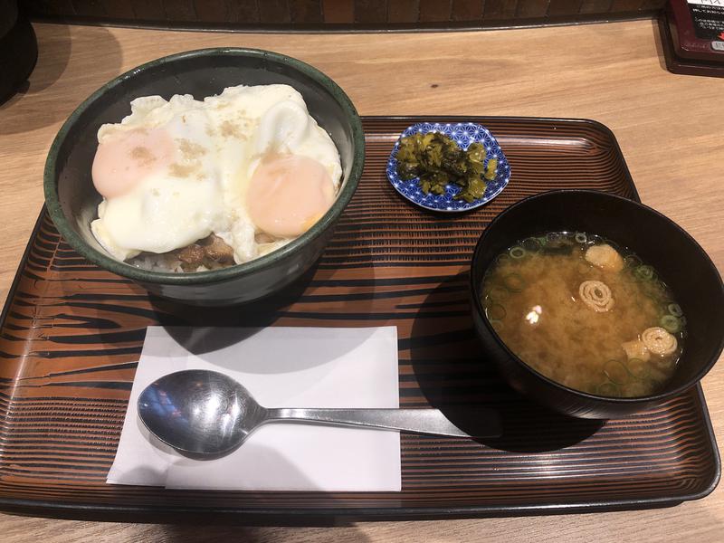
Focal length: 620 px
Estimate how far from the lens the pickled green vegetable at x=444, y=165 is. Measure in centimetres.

39.3cm.

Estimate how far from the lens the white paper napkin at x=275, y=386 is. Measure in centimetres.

31.4cm.

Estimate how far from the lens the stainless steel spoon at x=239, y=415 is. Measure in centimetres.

30.2cm.

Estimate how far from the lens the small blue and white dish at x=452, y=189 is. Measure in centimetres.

39.2cm.

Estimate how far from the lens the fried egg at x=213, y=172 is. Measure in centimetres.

31.7cm.

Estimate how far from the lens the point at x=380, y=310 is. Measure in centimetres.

34.4cm.

